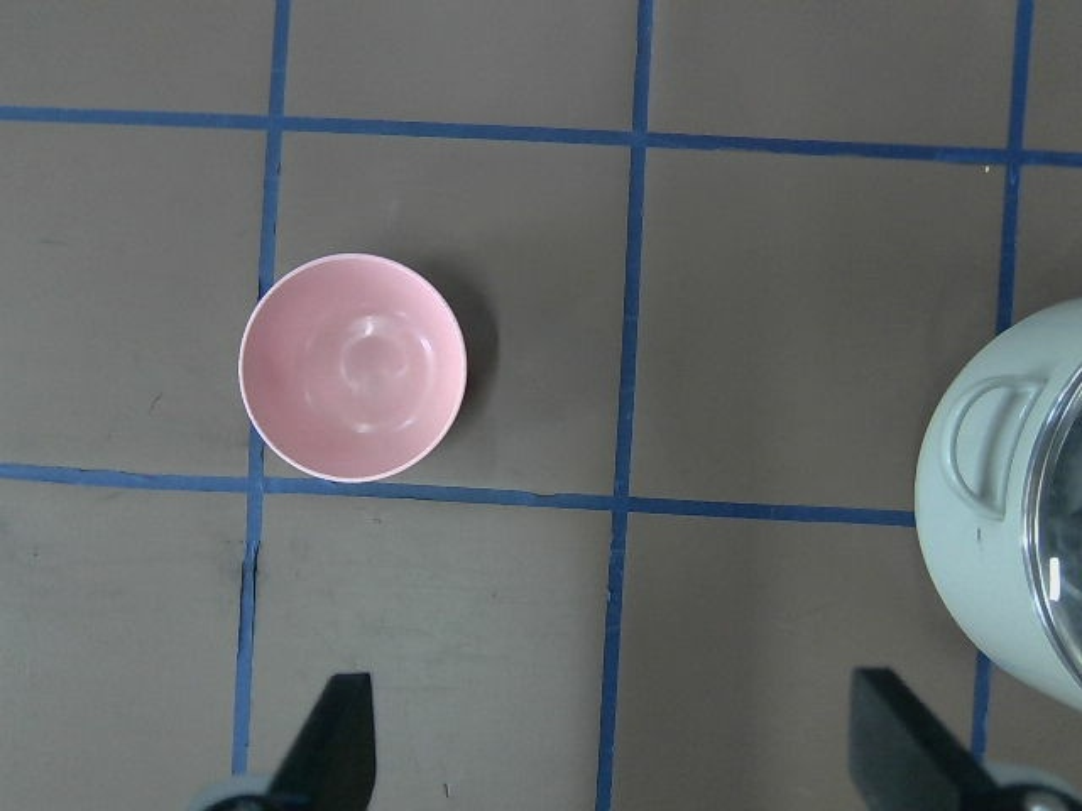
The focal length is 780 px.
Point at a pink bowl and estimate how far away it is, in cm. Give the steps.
Pixel: (350, 367)
Endpoints: (272, 448), (432, 288)
Size in pixels = √((432 - 272)² + (448 - 288)²) = 226 px
Actual size ≈ 13.4 cm
Depth = focal length · actual size / size in pixels = 780 · 13.4 / 226 = 46.2 cm
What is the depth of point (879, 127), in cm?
50.9
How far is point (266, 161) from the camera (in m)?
0.519
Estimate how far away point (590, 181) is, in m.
0.514
